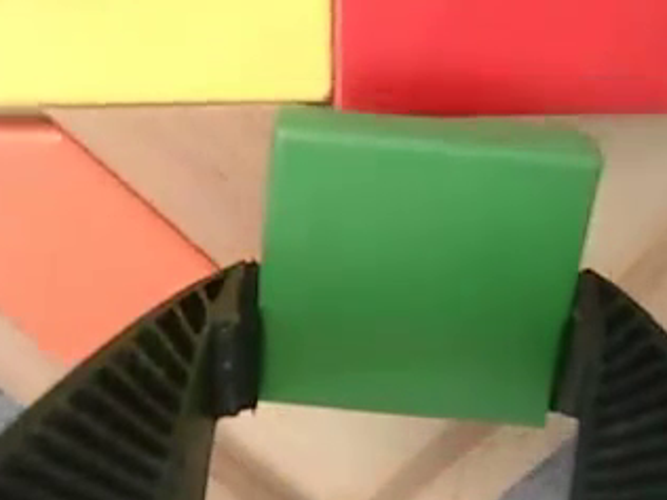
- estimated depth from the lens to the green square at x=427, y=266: 110 mm.
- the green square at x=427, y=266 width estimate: 35 mm.
